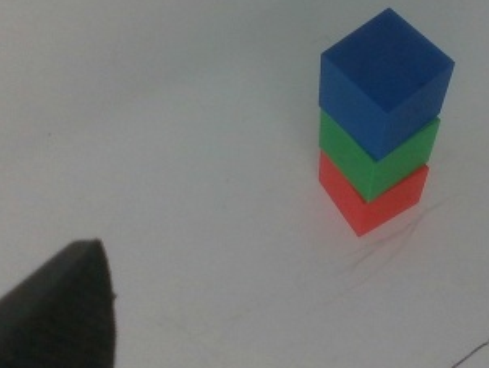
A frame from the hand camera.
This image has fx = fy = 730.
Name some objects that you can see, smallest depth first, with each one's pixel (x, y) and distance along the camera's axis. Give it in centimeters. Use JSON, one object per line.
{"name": "blue cube", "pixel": [384, 81], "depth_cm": 36.6}
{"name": "green cube", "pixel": [369, 177], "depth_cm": 41.8}
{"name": "red cube", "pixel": [361, 216], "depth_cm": 46.2}

